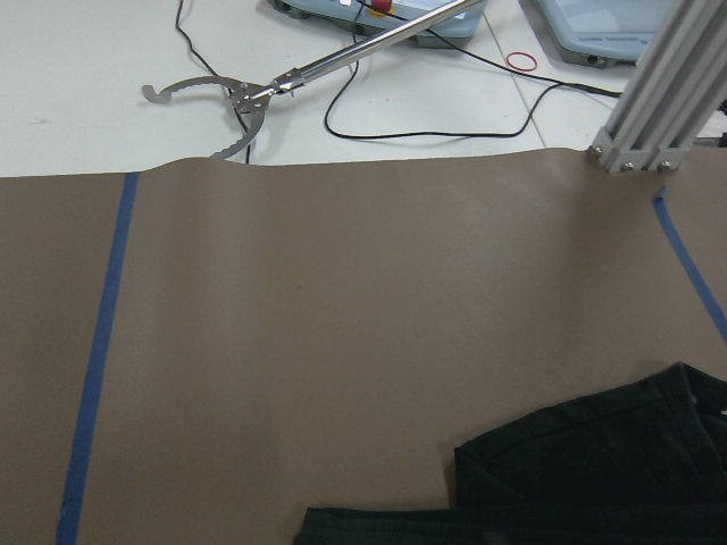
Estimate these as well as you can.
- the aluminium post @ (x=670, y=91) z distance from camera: 36 cm
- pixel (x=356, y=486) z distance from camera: 28 cm
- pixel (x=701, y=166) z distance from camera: 44 cm
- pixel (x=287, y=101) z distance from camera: 62 cm
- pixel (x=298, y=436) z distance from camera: 29 cm
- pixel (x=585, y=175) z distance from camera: 42 cm
